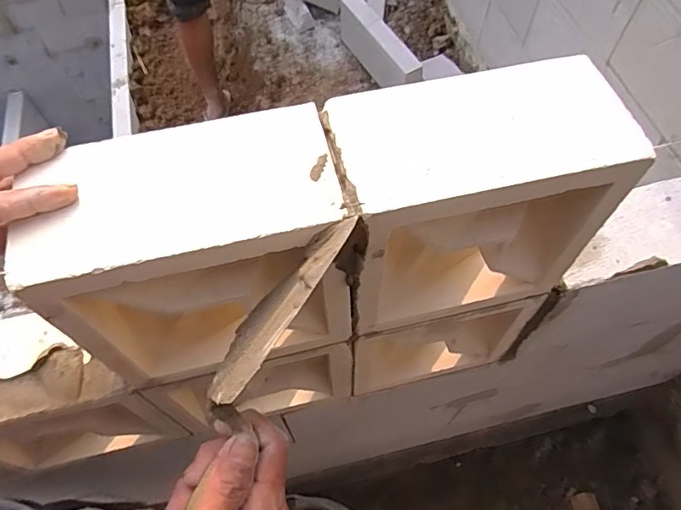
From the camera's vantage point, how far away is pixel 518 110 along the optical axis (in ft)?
1.123

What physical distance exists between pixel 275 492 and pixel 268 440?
0.032m

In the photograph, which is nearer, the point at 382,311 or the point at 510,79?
the point at 510,79

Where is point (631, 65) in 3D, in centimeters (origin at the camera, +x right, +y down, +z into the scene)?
(58.8, -38.3, 102.1)

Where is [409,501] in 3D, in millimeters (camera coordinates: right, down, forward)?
(170, 607, 1241)

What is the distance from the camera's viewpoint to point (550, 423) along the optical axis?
1.183 m

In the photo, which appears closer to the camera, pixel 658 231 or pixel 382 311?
pixel 382 311

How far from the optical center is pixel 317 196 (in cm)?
31.1

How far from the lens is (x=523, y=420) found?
113.2 centimetres

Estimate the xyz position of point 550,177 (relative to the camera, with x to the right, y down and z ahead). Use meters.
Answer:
(0.131, -0.049, 0.316)

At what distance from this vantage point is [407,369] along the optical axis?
0.626 meters

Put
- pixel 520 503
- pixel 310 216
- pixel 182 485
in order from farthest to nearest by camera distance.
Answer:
1. pixel 520 503
2. pixel 182 485
3. pixel 310 216

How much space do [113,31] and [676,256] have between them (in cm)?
233.2

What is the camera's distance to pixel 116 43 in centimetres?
212.9

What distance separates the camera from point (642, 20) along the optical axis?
1.010 m

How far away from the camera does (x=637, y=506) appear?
1.182 meters

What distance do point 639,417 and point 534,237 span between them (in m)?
1.026

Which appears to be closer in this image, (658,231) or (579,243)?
(579,243)

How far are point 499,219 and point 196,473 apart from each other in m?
0.274

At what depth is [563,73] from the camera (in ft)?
1.169

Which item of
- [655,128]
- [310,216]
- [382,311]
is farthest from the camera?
[655,128]

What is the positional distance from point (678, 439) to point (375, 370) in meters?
0.918

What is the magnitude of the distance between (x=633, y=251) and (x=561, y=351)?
215mm
